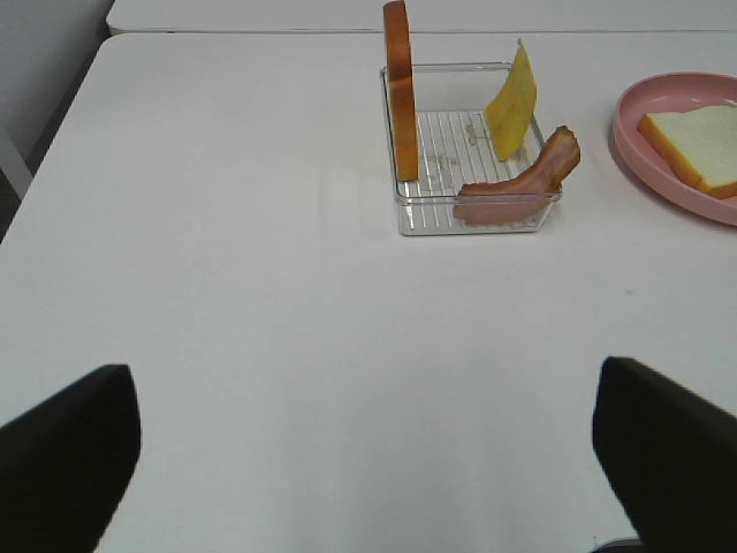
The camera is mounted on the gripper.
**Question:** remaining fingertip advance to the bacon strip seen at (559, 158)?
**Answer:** Around 34.4 cm

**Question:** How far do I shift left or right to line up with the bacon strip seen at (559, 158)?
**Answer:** Right by 15.7 cm

